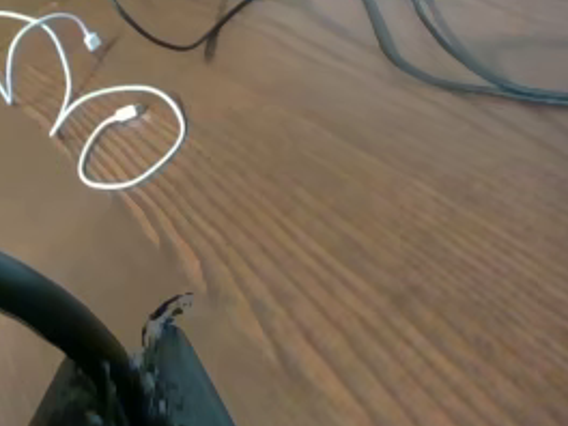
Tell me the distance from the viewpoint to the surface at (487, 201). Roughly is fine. 43 cm
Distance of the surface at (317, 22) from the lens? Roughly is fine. 60 cm
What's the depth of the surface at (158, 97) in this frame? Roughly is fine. 61 cm
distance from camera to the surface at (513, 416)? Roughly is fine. 35 cm
